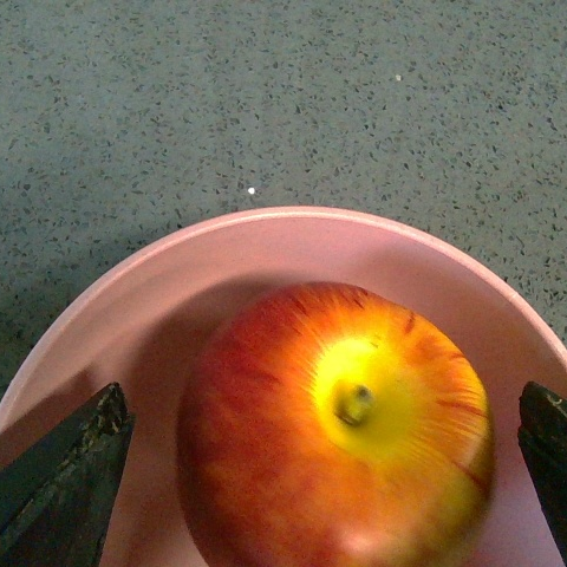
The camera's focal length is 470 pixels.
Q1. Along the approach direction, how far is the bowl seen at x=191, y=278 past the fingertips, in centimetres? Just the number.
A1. 2.7

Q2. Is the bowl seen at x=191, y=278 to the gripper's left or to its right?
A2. left

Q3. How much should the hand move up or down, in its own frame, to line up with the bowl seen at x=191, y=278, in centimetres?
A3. 1.3 up

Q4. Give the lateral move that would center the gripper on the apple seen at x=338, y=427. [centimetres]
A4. 0.3 right

